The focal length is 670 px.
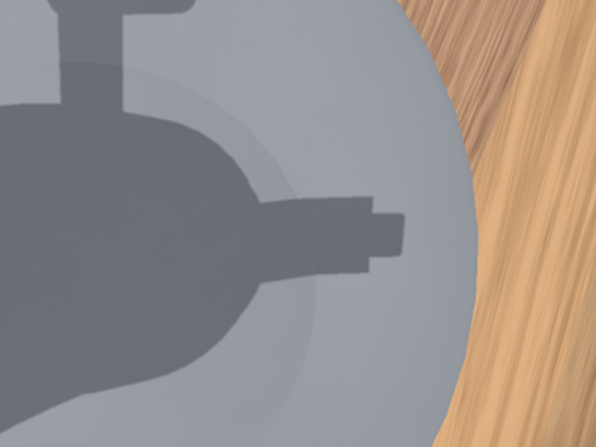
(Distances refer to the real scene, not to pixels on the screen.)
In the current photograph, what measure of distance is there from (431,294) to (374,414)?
0.049 meters

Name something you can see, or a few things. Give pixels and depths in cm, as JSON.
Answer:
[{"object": "plate", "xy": [119, 252], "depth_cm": 19.8}]

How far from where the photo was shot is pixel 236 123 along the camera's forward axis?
0.208 metres

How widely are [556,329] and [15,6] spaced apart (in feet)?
0.810

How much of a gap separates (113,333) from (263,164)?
7.1 cm

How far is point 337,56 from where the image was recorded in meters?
0.208

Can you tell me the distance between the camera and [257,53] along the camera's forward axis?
0.201 m

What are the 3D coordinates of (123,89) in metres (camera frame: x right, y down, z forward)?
(-0.050, -0.038, 0.191)

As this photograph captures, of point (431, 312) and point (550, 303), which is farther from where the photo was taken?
point (550, 303)

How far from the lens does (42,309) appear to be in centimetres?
19.1

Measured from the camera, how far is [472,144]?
25.6cm

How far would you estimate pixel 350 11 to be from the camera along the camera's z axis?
0.203 meters

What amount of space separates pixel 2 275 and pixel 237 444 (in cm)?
10.0

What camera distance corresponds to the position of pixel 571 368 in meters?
0.307

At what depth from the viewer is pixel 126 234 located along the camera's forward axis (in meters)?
0.199

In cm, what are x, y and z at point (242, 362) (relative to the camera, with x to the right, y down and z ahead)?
(-1.9, 4.7, 22.4)
